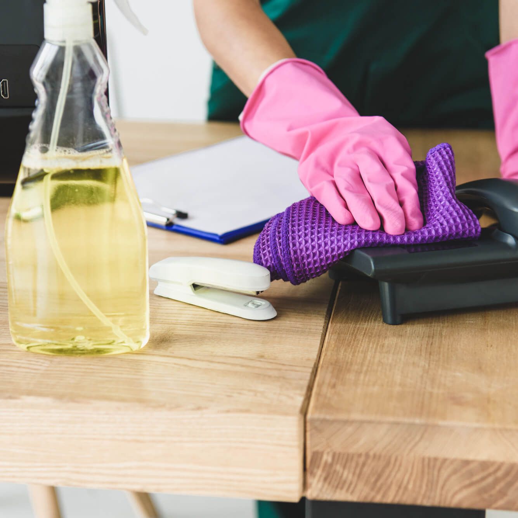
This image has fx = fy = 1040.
Side to side, the width of the pink rubber glove at x=335, y=147 is about 9.3 centimetres.
A grasp on the glove cuff at x=291, y=105 requires a jaw opening of about 11.7 centimetres.
At its longest, the white stapler measures roughly 12.2 centimetres.
The clipboard lies at roughly 127.3 centimetres from the camera.
